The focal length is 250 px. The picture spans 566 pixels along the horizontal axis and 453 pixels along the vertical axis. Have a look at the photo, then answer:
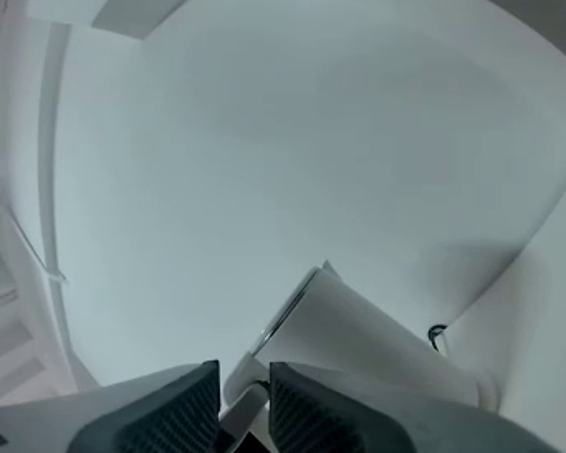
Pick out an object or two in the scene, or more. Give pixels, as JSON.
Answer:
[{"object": "thin cord", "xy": [437, 338]}]

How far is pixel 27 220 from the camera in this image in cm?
89.5

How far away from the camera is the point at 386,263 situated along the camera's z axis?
1.248ft

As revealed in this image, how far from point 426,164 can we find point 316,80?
19.5 centimetres

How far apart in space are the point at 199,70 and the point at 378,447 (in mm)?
528

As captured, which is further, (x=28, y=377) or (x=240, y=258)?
(x=28, y=377)

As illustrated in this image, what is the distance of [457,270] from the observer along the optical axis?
1.113 ft

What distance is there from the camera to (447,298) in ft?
1.161

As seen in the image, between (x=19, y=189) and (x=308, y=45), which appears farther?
(x=19, y=189)

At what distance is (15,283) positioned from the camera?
1.561 metres

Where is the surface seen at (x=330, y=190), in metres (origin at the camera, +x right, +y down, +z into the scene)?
(0.073, -0.055, 0.386)

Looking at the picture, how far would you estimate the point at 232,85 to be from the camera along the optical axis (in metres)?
0.395

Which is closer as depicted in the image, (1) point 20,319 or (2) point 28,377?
(1) point 20,319

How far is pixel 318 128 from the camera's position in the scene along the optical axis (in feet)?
1.202

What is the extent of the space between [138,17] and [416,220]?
613 millimetres

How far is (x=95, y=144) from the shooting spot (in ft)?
1.900

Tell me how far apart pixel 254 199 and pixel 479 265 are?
373 millimetres

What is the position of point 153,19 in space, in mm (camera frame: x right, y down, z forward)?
(-245, -426, 382)
